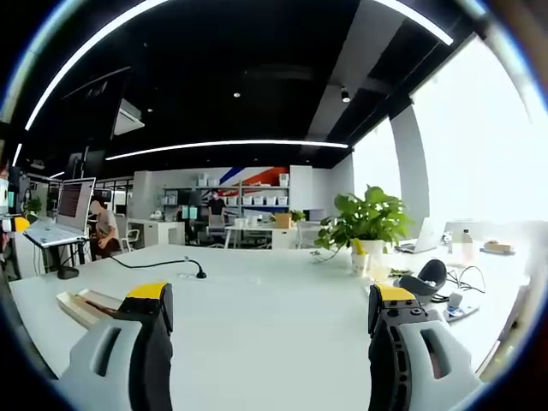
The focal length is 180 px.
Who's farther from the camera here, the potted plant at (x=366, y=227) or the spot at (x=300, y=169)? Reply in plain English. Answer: Of the potted plant at (x=366, y=227) and the spot at (x=300, y=169), the camera is farther from the spot at (x=300, y=169).
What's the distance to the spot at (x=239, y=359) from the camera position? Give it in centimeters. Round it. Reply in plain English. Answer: The range from the camera to the spot at (x=239, y=359) is 20 centimeters.
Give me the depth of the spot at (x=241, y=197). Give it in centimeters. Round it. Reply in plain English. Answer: The spot at (x=241, y=197) has a depth from the camera of 480 centimeters.
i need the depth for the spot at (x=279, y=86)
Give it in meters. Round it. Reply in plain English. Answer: The spot at (x=279, y=86) has a depth from the camera of 2.29 meters.
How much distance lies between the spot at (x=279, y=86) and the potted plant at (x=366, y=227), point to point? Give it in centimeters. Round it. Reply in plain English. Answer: In the real scene, the spot at (x=279, y=86) and the potted plant at (x=366, y=227) are separated by 252 centimeters, point to point.
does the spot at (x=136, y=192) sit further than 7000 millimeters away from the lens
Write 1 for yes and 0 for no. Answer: 0
